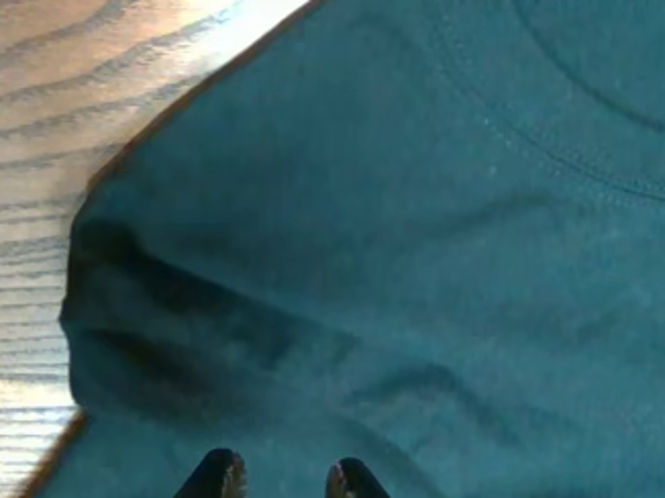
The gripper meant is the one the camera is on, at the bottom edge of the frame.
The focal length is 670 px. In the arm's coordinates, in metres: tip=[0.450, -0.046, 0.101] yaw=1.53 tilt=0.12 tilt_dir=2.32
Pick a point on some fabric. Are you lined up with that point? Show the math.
Fabric: pixel (513, 250)
Spot straight below the gripper: (256, 231)
Gap right in the image ≈ 0.078 m
Gap up in the image ≈ -0.008 m
Image right, in the arm's axes = (cos(yaw), sin(yaw)) = (cos(1.53), sin(1.53)) = (0.041, 0.999)
Image up, in the arm's axes = (-sin(yaw), cos(yaw)) = (-0.999, 0.041)
Move = gap right * image right + gap up * image up = 0.078 * (0.041, 0.999) + (-0.008) * (-0.999, 0.041) = (0.011, 0.078) m
Goal = tip + move = (0.450, -0.046) + (0.011, 0.078) = (0.461, 0.032) m
Length of the move = sqrt(0.011^2 + 0.078^2) = 0.079 m
Lined up (within 0.02 m)? 0.079 >= 0.02, so no
